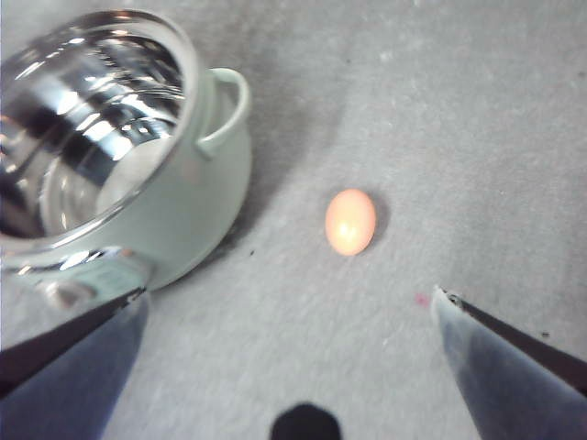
The camera's distance to point (165, 302) comes out to 39.3cm.
The egg seen at (350, 221) appears at a camera distance of 33.9cm.
Point (246, 425) lies at roughly 33.0cm from the camera.
Seen from the camera, point (138, 203) lies at a depth of 28.6cm.
In the depth comparison of point (187, 137) and point (244, 282), the closer one is point (187, 137).
The camera is separated from point (197, 322) by 37.7cm.
